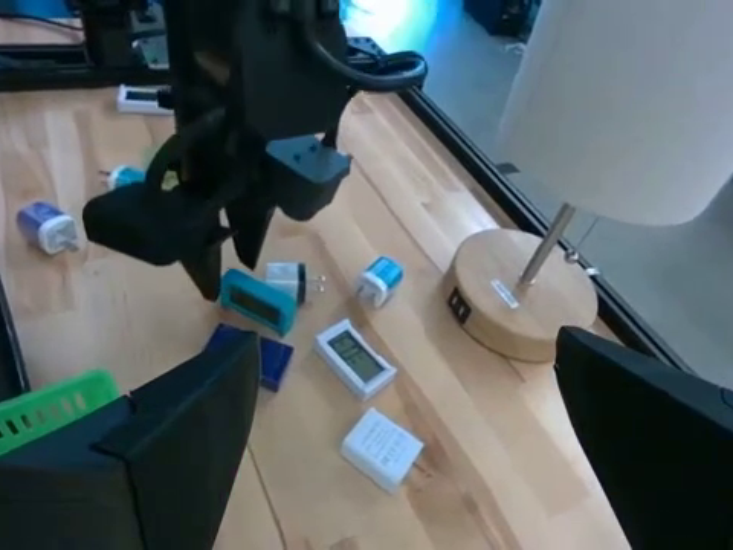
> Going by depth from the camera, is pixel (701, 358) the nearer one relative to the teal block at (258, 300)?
nope
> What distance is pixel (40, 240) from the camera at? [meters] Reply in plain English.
Around 0.403 metres.
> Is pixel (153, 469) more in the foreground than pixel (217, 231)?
yep
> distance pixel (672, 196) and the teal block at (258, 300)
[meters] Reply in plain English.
About 0.294 metres.
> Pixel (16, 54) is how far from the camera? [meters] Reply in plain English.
Close to 0.575 metres.
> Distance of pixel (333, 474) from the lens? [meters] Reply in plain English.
0.342 metres.
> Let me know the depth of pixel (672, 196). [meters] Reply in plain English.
Roughly 0.298 metres from the viewpoint.
